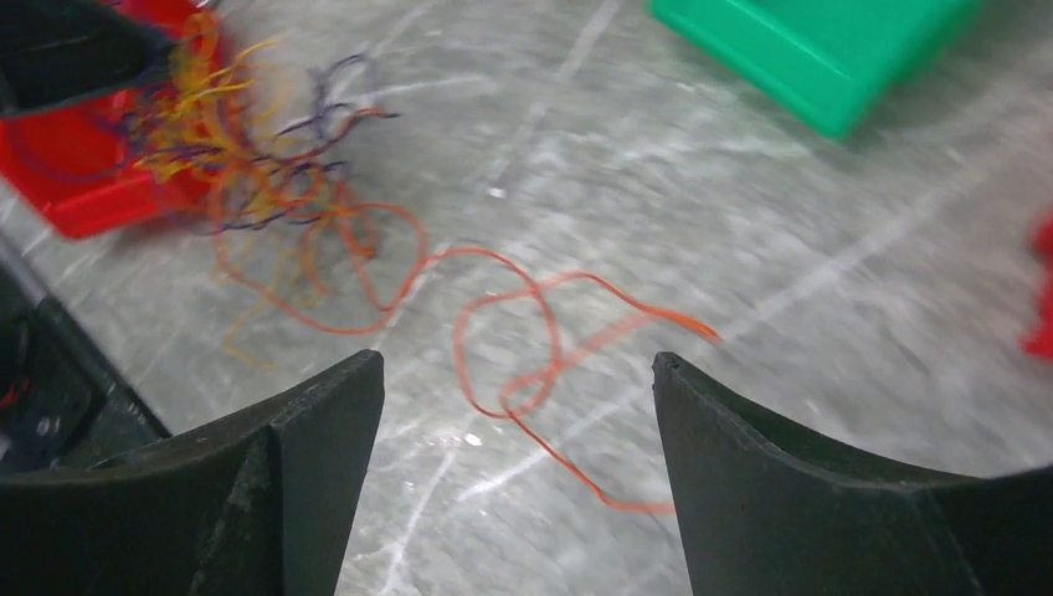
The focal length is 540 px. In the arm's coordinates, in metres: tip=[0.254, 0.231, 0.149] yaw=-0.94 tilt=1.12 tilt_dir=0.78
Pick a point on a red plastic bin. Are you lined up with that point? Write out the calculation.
Red plastic bin: at (90, 191)
Where the gripper would land if it went straight down: (610, 390)
Error right in the image: about -0.383 m
Error up in the image: about 0.152 m
Image right, in the arm's axes = (cos(yaw), sin(yaw)) = (cos(-0.94), sin(-0.94)) = (0.590, -0.808)
Image up, in the arm's axes = (-sin(yaw), cos(yaw)) = (0.808, 0.590)
Move = error right * image right + error up * image up = -0.383 * (0.590, -0.808) + 0.152 * (0.808, 0.590) = (-0.103, 0.399) m
Target = tip + move = (0.254, 0.231) + (-0.103, 0.399) = (0.151, 0.630) m
Length of the move = sqrt((-0.103)^2 + 0.399^2) = 0.412 m
Lined up (within 0.02 m)? 0.412 >= 0.02, so no
